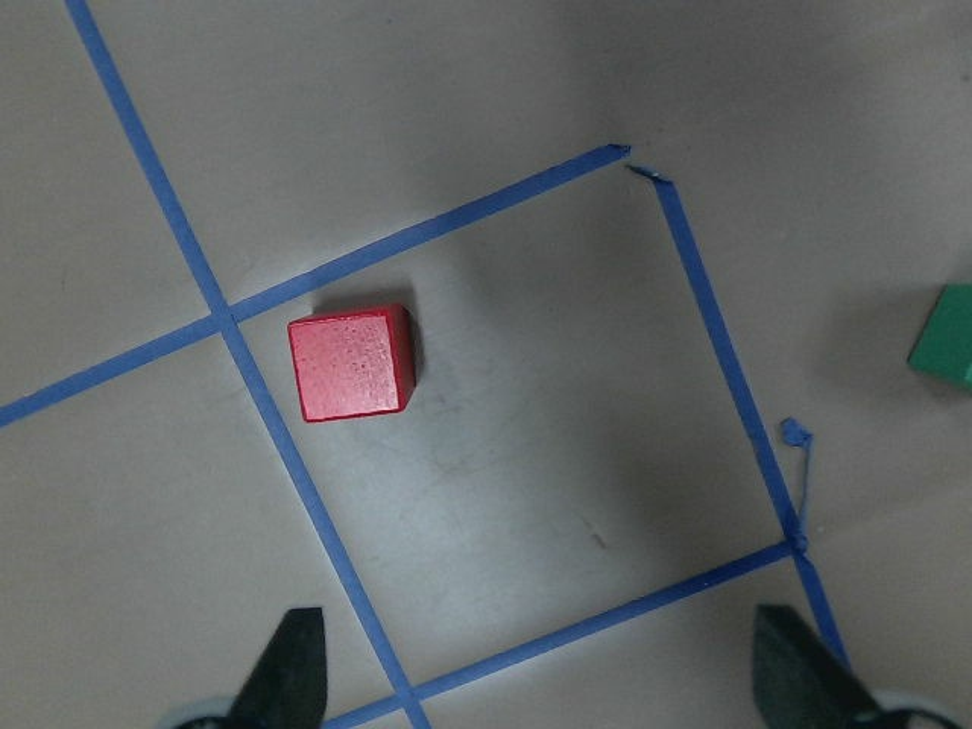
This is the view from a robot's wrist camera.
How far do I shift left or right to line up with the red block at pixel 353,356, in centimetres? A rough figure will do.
8 centimetres to the left
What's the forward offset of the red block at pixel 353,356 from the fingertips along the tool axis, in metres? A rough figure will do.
0.17 metres
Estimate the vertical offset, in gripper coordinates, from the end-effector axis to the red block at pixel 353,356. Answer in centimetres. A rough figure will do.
4 centimetres up
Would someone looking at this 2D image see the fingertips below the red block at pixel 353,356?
yes
